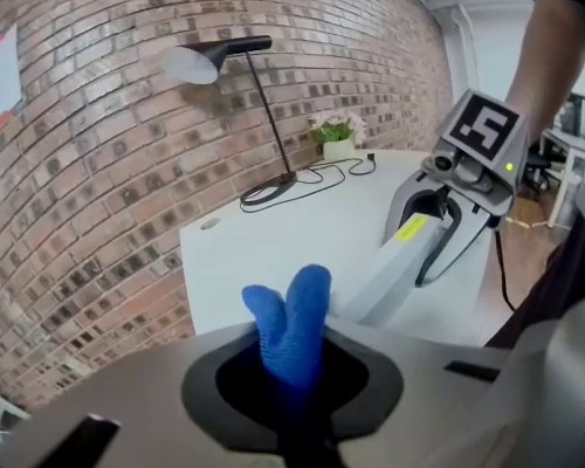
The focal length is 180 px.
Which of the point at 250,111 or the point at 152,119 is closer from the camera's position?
the point at 152,119

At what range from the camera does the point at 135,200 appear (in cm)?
38.2

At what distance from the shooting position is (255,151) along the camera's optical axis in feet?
1.781

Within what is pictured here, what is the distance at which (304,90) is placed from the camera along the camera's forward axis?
22.00 inches

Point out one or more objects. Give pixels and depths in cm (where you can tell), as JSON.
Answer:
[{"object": "power strip", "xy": [399, 262], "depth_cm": 13.0}, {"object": "brick wall", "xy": [71, 171]}]

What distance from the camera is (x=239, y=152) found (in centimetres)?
51.4

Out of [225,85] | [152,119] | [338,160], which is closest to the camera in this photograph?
[152,119]

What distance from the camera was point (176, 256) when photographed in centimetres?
49.9

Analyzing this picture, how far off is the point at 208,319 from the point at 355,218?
27.7cm

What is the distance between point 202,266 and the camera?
0.295m

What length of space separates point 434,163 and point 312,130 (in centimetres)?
57.1

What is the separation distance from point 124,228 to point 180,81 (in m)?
0.445

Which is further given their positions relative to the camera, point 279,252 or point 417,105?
point 417,105

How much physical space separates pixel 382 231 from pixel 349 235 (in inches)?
2.01

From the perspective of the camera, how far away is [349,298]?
0.115 metres

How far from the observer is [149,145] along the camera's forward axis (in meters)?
0.359

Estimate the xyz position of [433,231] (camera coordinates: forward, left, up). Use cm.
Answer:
(14.6, -13.6, 0.2)

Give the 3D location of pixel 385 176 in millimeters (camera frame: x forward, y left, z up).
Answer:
(419, -244, 150)
